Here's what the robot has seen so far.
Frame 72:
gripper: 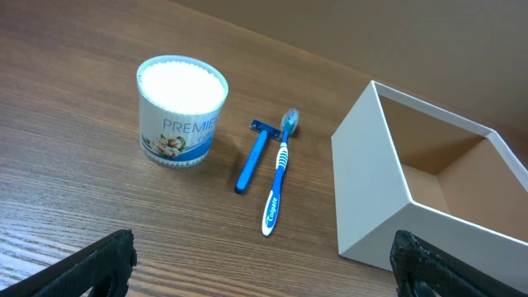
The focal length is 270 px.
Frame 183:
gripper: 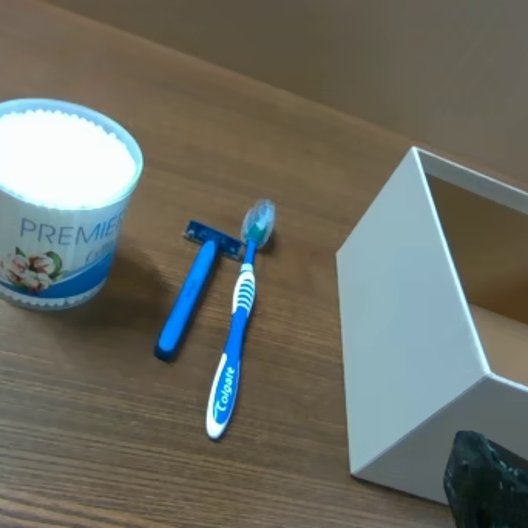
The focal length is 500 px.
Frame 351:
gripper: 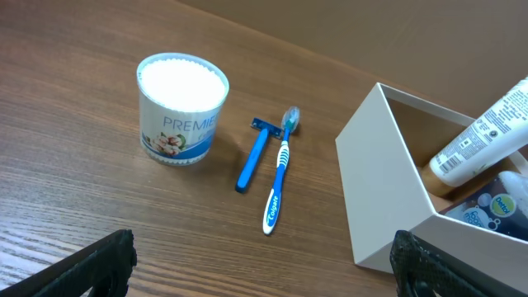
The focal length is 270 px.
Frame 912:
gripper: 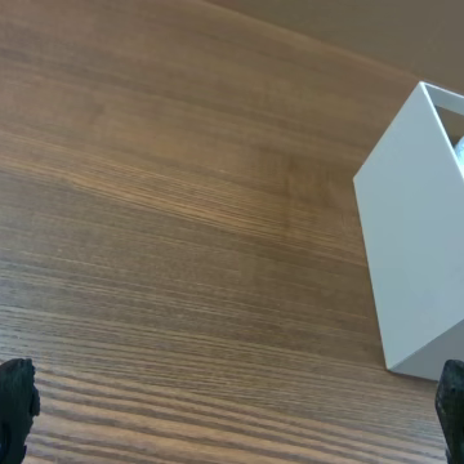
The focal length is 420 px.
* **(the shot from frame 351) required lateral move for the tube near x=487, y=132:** Right
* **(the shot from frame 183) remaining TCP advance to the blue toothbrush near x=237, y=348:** 169 mm
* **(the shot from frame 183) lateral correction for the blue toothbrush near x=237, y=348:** Right
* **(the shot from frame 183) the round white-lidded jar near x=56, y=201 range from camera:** 221 mm
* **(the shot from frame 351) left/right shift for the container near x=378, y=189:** Right by 112 mm
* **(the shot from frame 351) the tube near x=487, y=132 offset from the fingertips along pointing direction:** 219 mm
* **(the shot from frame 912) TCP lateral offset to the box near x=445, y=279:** Right by 115 mm
